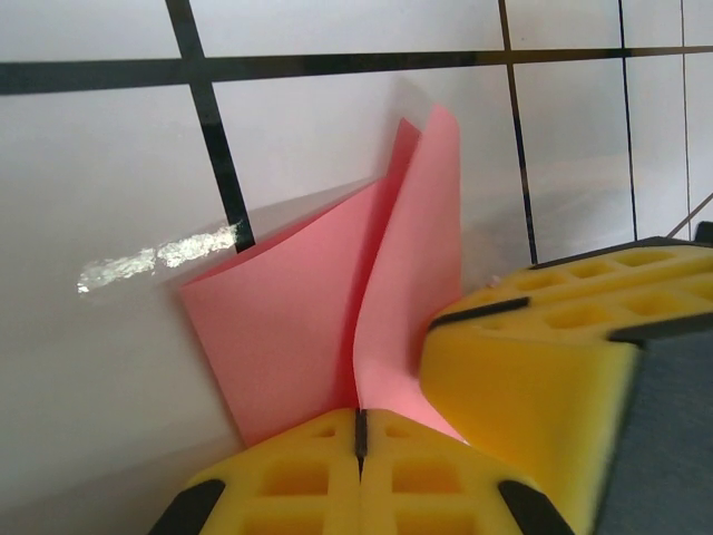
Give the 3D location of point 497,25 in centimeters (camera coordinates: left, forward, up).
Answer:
(-4.2, 12.8, 7.2)

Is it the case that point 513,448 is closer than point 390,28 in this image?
Yes

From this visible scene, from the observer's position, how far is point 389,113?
10.1cm

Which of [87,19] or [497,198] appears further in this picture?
[497,198]

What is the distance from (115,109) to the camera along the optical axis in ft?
0.21

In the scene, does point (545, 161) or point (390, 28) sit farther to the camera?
point (545, 161)

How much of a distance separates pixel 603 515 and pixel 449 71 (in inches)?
4.02

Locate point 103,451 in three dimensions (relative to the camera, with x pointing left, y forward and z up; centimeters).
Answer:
(3.8, 6.5, -2.7)

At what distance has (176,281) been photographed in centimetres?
7.1

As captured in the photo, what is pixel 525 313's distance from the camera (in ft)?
0.29

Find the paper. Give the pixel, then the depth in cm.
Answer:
(302,313), 8.6 cm

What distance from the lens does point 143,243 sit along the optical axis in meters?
0.07

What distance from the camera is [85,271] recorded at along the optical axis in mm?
63

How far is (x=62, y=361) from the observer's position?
0.201 feet

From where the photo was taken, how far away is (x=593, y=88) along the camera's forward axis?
0.17 meters

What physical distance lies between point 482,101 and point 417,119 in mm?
30

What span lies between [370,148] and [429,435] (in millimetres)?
60

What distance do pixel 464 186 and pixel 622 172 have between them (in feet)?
0.40
